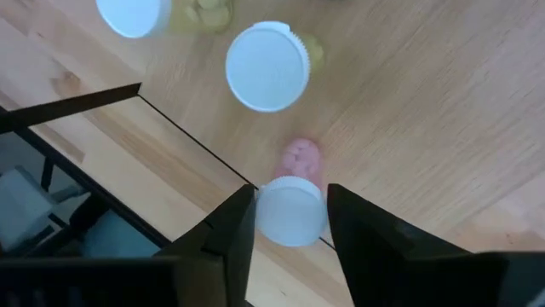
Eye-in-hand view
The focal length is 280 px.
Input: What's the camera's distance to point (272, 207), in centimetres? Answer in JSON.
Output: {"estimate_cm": 10.0}
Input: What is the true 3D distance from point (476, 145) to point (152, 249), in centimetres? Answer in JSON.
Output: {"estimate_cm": 30.7}
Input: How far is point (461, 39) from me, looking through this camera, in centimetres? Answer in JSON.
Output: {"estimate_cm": 11.8}
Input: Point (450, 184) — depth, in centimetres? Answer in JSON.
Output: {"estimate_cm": 14.2}
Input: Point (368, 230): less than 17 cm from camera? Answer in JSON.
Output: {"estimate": true}
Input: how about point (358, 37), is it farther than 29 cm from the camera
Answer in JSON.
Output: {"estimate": false}
